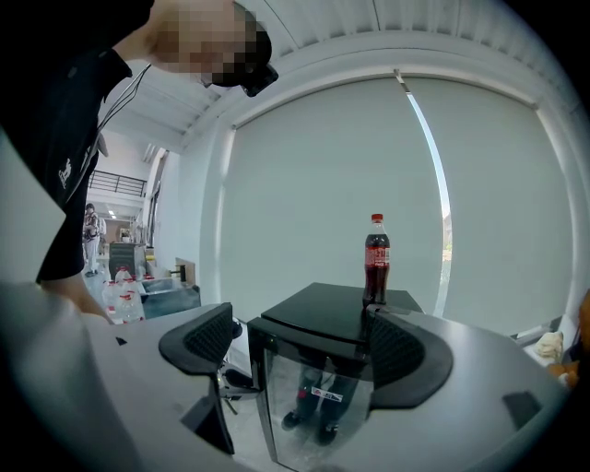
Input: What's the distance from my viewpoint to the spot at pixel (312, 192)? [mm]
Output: about 840 mm
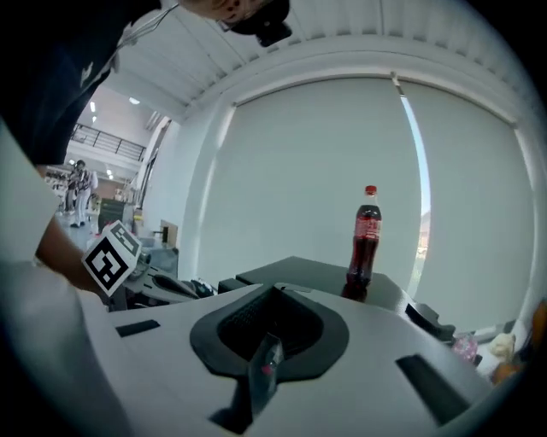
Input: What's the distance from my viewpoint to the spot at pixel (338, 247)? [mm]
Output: about 653 mm
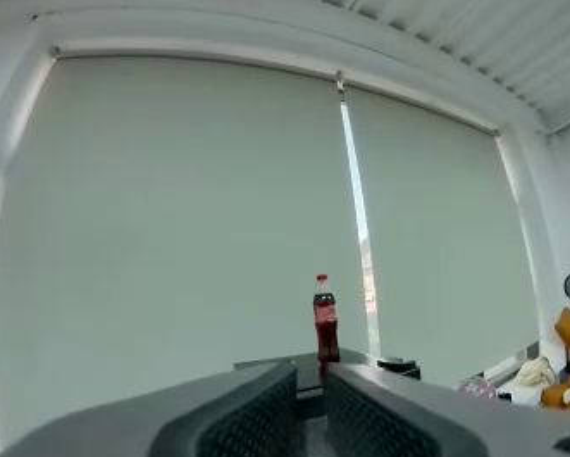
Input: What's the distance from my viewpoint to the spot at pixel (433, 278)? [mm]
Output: about 1292 mm
